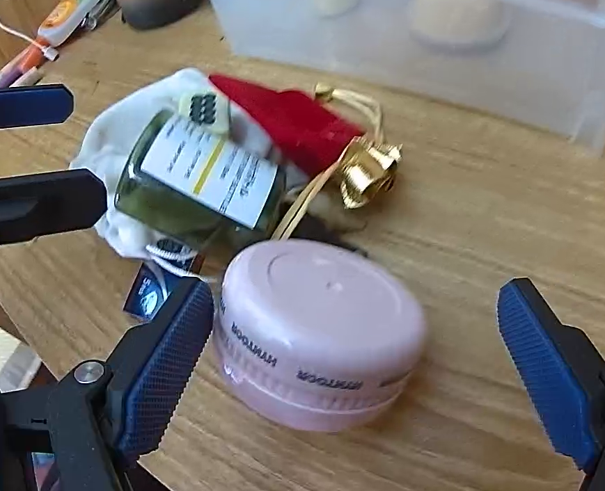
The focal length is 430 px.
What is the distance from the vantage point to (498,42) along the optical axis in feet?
0.522

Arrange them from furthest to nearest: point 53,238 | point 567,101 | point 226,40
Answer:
1. point 226,40
2. point 53,238
3. point 567,101

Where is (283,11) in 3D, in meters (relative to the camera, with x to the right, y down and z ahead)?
(-0.014, -0.133, 0.220)

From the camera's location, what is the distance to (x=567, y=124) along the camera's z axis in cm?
17.3

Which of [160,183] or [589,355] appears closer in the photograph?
[589,355]

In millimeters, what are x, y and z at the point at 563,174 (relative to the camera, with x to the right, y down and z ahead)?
(122, -30, 173)

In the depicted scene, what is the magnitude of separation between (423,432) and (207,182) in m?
0.111

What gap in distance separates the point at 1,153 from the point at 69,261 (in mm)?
179

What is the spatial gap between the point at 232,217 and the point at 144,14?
0.301m

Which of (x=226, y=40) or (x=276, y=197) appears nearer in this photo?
(x=276, y=197)

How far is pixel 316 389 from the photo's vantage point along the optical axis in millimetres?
105

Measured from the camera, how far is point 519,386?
0.133 m

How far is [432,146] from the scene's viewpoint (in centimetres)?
20.0

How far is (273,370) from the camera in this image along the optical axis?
0.346 feet

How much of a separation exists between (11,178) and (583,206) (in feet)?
0.714

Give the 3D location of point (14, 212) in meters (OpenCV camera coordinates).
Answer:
(-0.081, -0.005, 0.100)

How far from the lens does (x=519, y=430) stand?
12.5 cm

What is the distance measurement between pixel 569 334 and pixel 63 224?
138 mm

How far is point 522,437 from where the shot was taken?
12.3 cm

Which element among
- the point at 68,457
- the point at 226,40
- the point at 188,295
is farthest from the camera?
the point at 226,40

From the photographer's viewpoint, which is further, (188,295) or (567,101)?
(567,101)

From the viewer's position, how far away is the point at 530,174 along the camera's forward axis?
6.99 inches

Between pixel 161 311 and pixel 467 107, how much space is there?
184mm
